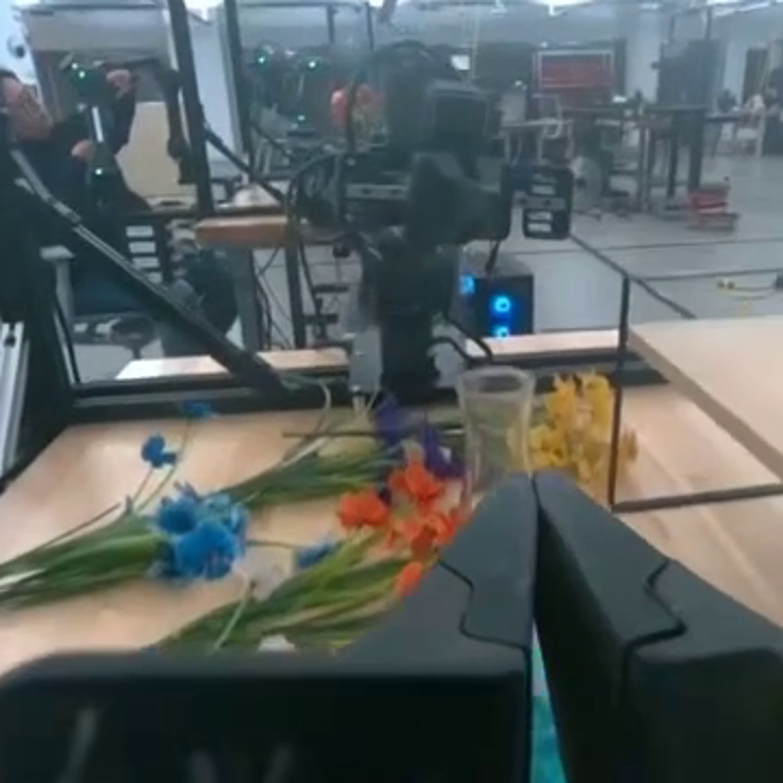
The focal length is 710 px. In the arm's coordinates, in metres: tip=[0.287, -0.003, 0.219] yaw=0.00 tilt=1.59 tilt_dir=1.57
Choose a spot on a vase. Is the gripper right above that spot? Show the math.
Vase: pixel (488, 412)
Going straight down, the gripper lands: below the image
Error right in the image ~ -0.005 m
Error up in the image ~ 0.281 m
Image right, in the arm's axes = (cos(yaw), sin(yaw)) = (cos(0.00), sin(0.00)) = (1.000, 0.000)
Image up, in the arm's axes = (-sin(yaw), cos(yaw)) = (0.000, 1.000)
Move = error right * image right + error up * image up = -0.005 * (1.000, 0.000) + 0.281 * (0.000, 1.000) = (-0.005, 0.281) m
Goal = tip + move = (0.287, -0.003) + (-0.005, 0.281) = (0.282, 0.278) m
Length of the move = sqrt((-0.005)**2 + 0.281**2) = 0.281 m
Lined up (within 0.02 m)? 0.281 >= 0.02, so no
